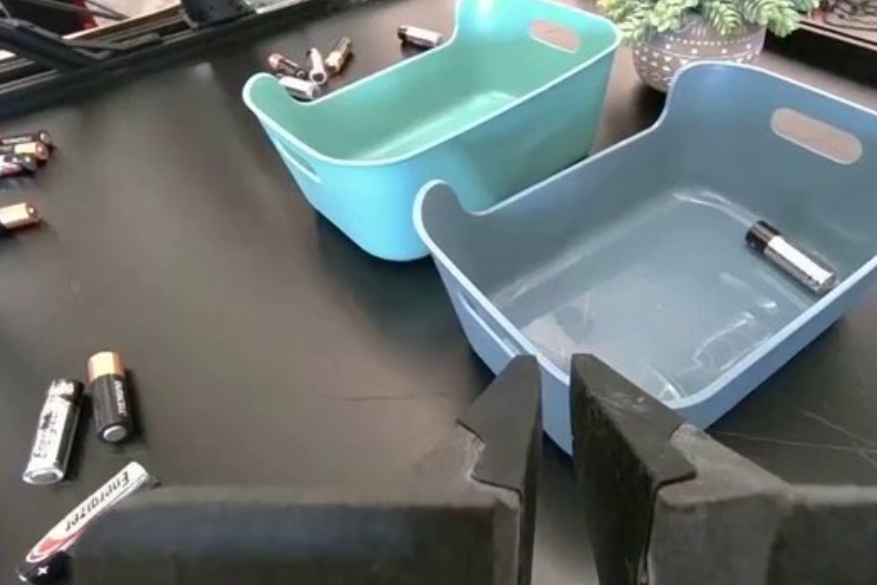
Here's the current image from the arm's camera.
Which side of the image centre is crowded by the dark battery located at (109, 389), left or right?
[A] left [B] right
A
To move the silver battery located at (46, 470) to the centre of the picture, should it be slid right or left?
[A] right [B] left
A
Would pulling the silver battery located at (46, 470) to the left bring it closer to the centre of the photo?
[A] no [B] yes
A
To tow the dark battery located at (109, 389) toward the nearer side edge of the picture, do you pull it right?
[A] yes [B] no
B
